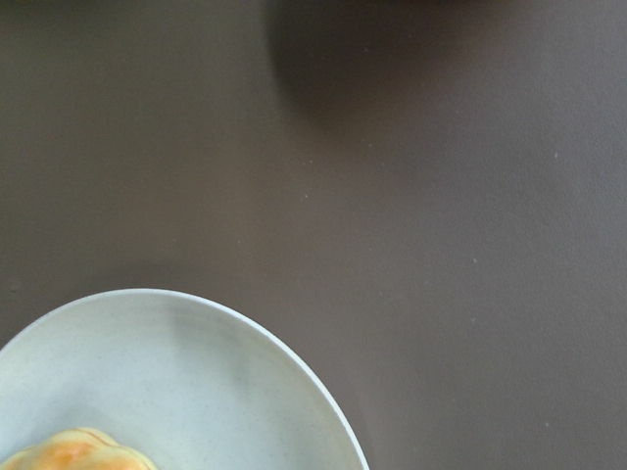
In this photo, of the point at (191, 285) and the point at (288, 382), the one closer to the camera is the point at (288, 382).
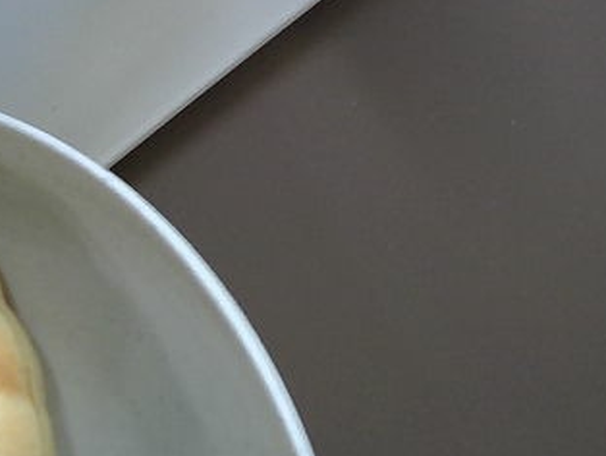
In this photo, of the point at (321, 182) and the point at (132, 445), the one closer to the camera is the point at (132, 445).
